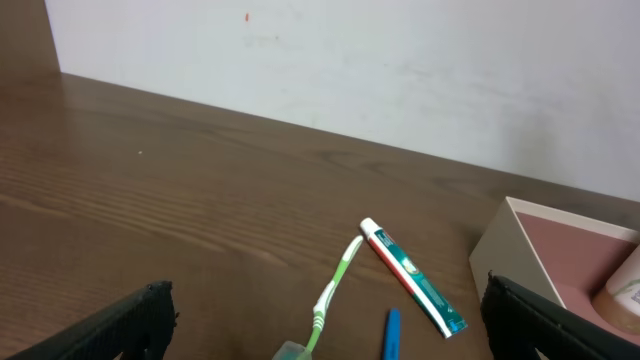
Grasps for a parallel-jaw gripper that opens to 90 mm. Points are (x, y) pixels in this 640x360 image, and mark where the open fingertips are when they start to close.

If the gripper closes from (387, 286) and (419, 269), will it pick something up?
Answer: Yes

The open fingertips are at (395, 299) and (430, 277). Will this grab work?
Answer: Yes

